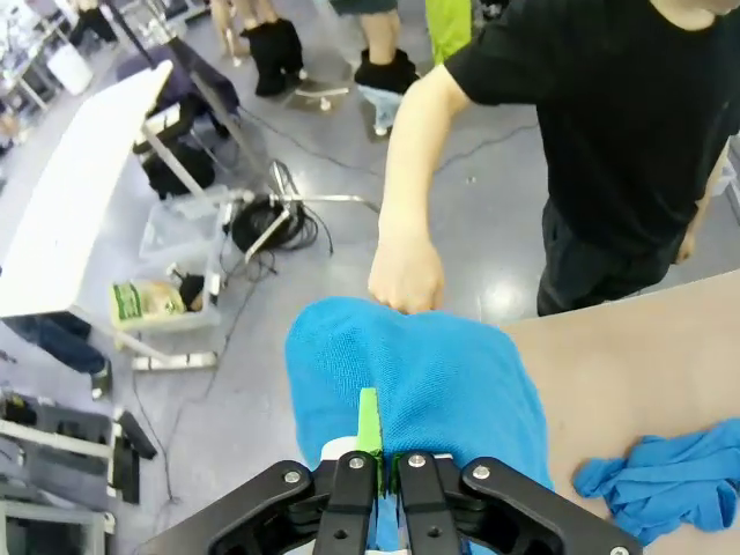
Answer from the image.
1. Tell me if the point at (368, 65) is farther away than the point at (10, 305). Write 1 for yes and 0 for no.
1
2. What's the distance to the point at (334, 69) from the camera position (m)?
2.54 metres
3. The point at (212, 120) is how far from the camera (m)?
2.37 metres
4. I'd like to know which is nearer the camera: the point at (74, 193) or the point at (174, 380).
the point at (74, 193)
